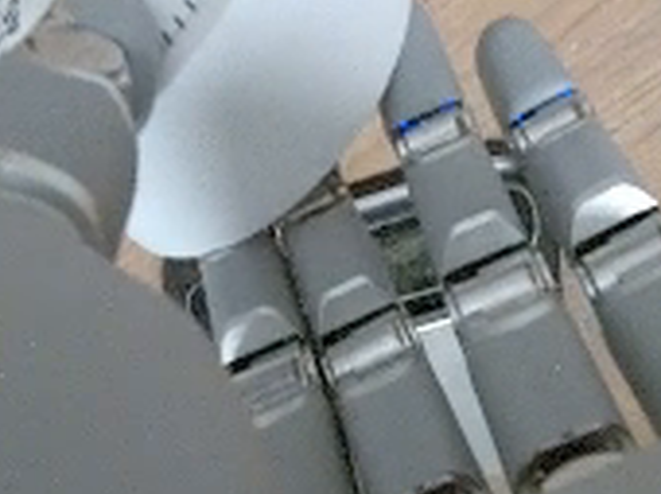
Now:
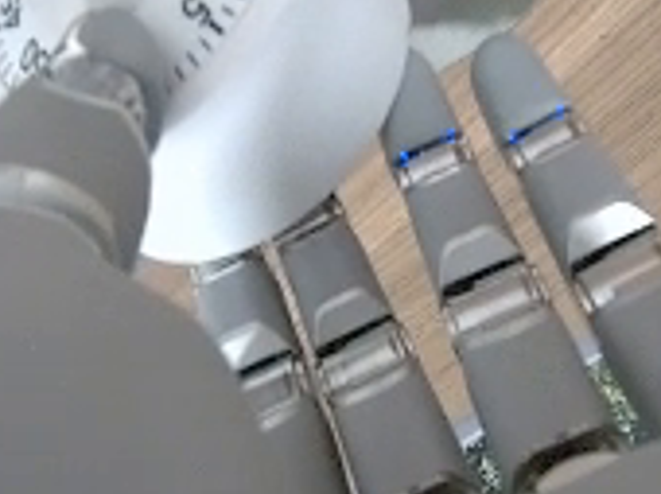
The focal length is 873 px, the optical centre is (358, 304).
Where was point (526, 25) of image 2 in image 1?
hidden
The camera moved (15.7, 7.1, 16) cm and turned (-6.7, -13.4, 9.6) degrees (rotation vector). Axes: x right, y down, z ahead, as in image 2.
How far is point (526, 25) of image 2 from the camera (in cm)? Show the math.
In image 1: hidden, so can't triangulate
Depth by eye ≈ 29.7 cm
